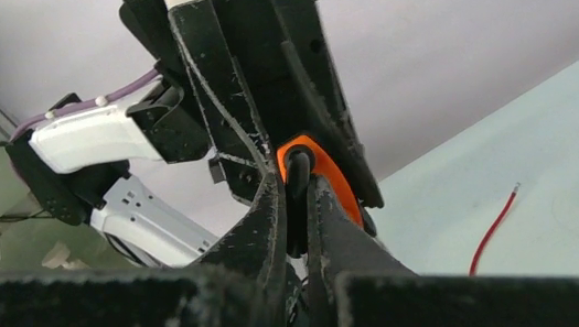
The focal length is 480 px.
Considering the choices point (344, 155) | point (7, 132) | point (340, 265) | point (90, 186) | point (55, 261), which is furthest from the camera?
point (55, 261)

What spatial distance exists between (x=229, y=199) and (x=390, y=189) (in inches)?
11.75

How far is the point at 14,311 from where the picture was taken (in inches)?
1.36

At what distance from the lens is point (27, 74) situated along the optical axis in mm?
747

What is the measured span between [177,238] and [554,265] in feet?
1.413

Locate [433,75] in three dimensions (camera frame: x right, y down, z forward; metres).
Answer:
(0.256, -0.157, 0.826)

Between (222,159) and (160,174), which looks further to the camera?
(160,174)

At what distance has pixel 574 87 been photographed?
2.401 ft

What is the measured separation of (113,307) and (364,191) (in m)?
0.156

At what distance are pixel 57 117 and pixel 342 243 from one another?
0.465 meters

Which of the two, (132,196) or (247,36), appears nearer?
(247,36)

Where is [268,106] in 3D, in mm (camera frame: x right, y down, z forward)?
(-10, -29, 239)

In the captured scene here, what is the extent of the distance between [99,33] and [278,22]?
1.965 feet

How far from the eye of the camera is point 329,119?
19.7cm

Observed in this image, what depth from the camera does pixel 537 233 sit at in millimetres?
579

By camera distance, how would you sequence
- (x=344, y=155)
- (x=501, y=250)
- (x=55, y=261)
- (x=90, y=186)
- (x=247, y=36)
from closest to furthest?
1. (x=344, y=155)
2. (x=247, y=36)
3. (x=90, y=186)
4. (x=501, y=250)
5. (x=55, y=261)

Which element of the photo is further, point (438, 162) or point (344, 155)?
point (438, 162)

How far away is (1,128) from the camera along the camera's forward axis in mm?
761

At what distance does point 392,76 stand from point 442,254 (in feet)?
1.081

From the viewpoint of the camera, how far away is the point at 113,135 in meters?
0.427

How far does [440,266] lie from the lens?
0.627 metres

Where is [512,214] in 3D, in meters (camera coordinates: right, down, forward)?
(0.294, 0.067, 0.622)

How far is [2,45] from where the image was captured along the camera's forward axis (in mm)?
722
